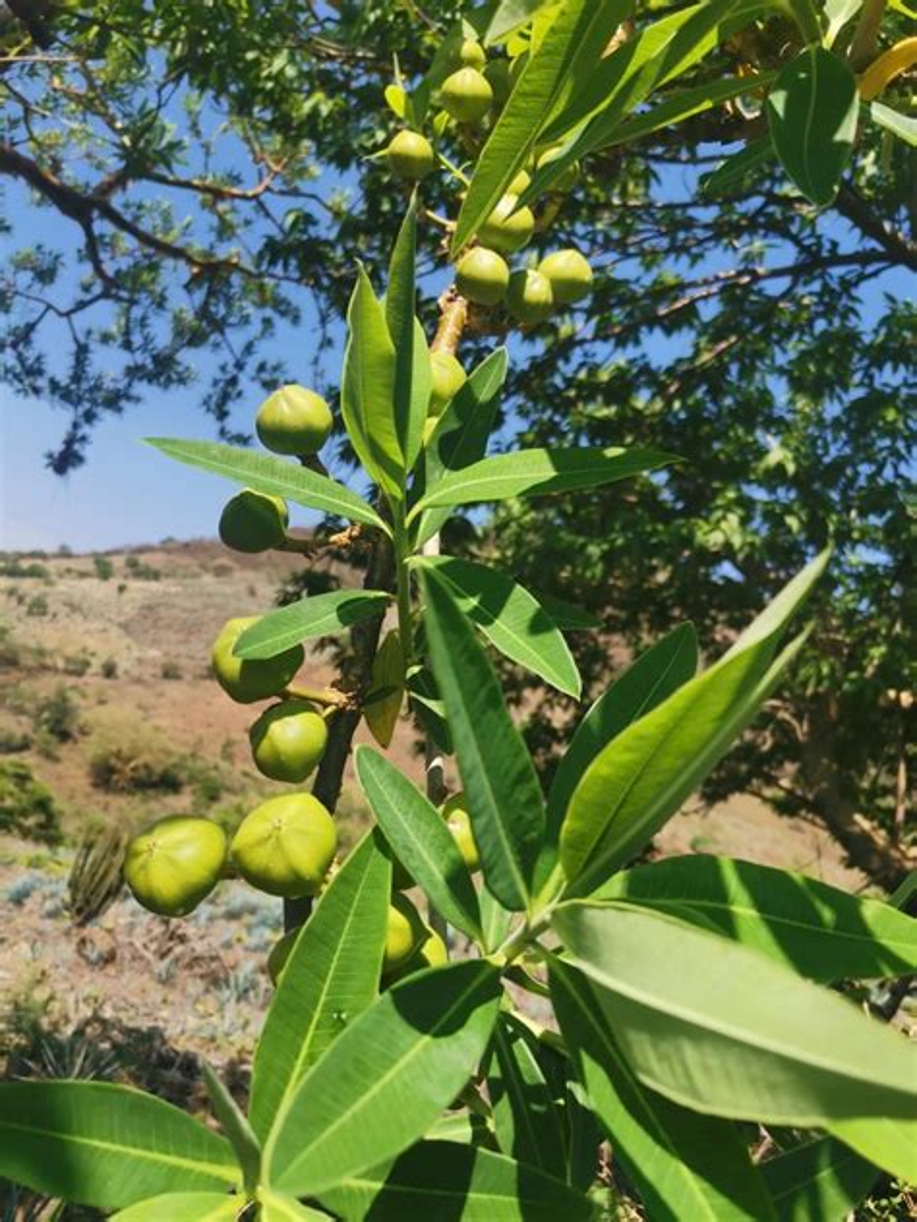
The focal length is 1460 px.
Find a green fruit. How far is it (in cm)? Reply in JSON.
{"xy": [287, 845], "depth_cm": 37.4}
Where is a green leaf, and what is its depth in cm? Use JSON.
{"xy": [486, 749], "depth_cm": 30.6}
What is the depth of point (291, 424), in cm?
46.5
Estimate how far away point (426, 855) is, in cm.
33.7
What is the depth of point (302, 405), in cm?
46.3
